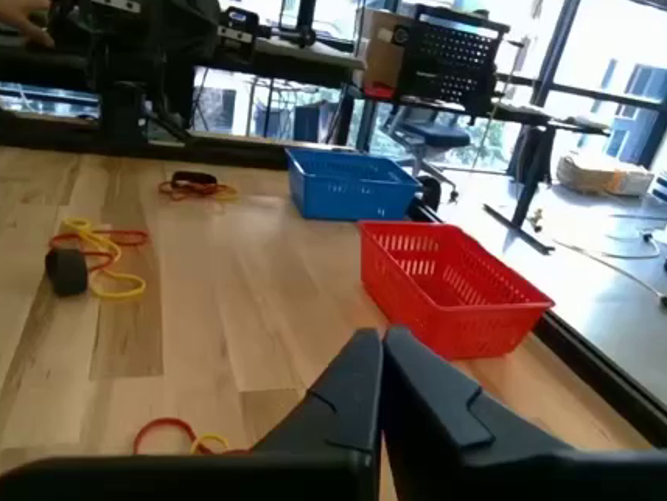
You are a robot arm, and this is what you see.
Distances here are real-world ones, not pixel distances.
Input: The spot at x=384, y=201 from the spot at x=223, y=431, distance? No need to be exact.
Output: 15 inches
Input: The spot at x=156, y=122 from the spot at x=456, y=254, distance? No need to be exact.
Output: 18 inches
Input: The spot at x=548, y=201 from the spot at x=608, y=276, distance? No need to be exact.
Output: 54 inches
Input: Depth order question: does the spot at x=608, y=276 come after the spot at x=548, y=201 going away from the camera? Write 1 for yes and 0 for no.
Output: 0
